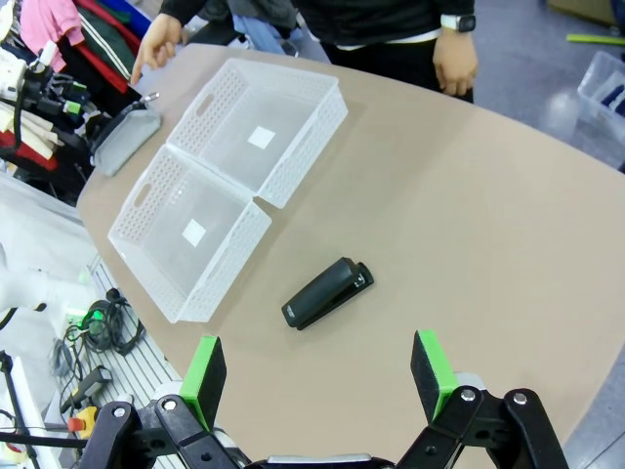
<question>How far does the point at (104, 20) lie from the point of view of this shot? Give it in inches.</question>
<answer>about 52.3 in</answer>
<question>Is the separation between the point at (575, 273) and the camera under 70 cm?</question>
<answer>yes</answer>
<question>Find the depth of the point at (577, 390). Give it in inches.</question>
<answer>about 11.4 in</answer>
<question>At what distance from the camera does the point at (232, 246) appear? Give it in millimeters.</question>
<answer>about 494 mm</answer>
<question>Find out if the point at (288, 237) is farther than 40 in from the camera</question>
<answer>no</answer>
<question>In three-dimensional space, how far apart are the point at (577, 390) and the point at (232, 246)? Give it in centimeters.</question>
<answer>about 48.1 cm</answer>
